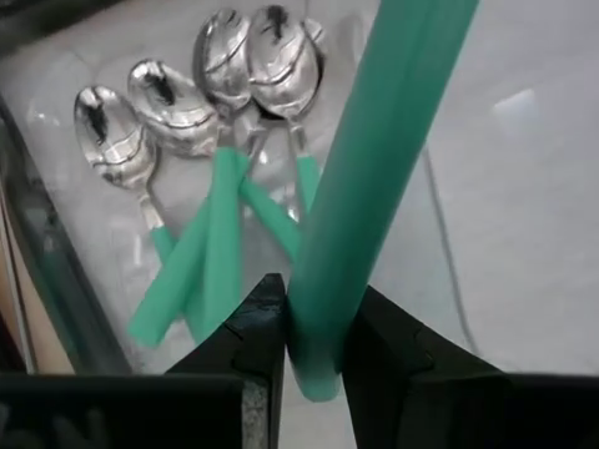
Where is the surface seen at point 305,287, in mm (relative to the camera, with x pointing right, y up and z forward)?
(1, -12, 80)

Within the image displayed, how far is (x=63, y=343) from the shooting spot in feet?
0.678

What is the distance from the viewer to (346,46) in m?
0.247

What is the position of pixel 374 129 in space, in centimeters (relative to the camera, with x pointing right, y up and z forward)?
(1.2, 1.5, 6.5)

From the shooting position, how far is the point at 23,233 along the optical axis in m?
0.217

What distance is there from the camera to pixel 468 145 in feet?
0.820

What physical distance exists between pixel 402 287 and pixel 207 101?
0.521ft

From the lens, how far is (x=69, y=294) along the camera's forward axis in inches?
8.49

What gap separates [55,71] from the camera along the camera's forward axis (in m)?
0.227

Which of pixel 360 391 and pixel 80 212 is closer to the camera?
pixel 360 391

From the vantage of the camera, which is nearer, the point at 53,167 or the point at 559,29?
the point at 53,167

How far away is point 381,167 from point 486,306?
0.696ft

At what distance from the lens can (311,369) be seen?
8.9 cm

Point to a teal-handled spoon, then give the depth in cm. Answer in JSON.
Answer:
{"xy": [377, 162], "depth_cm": 6.7}

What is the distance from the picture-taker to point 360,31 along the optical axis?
0.248 m

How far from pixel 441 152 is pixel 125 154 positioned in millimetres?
186

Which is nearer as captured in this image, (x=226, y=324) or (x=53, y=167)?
(x=226, y=324)

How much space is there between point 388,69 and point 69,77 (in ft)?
0.760
